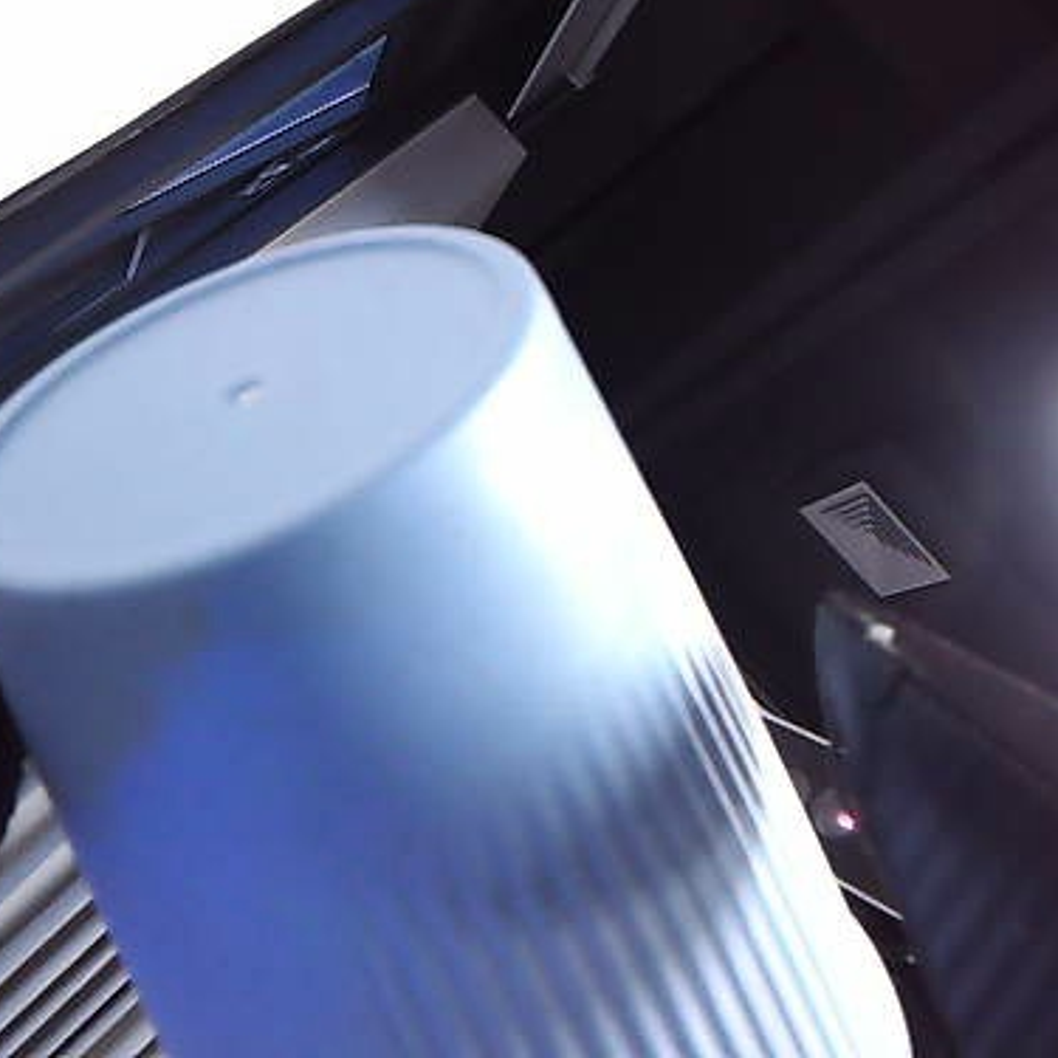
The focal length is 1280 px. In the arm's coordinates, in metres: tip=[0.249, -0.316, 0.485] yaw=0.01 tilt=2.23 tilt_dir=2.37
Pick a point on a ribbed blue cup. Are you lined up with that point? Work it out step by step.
Ribbed blue cup: pixel (356, 667)
Spot straight below the gripper: (124, 955)
Offset right in the image ~ 0.009 m
Offset up in the image ~ -0.036 m (as if seen from straight overhead; perspective puts the point's pixel above the landing spot)
Image right, in the arm's axes = (cos(yaw), sin(yaw)) = (cos(0.01), sin(0.01)) = (1.000, 0.010)
Image up, in the arm's axes = (-sin(yaw), cos(yaw)) = (-0.010, 1.000)
Move = offset right * image right + offset up * image up = 0.009 * (1.000, 0.010) + (-0.036) * (-0.010, 1.000) = (0.009, -0.036) m
Target = tip + move = (0.249, -0.316) + (0.009, -0.036) = (0.258, -0.352) m
Distance to move = sqrt(0.009**2 + (-0.036)**2) = 0.037 m
Lined up (within 0.02 m)? 0.037 >= 0.02, so no
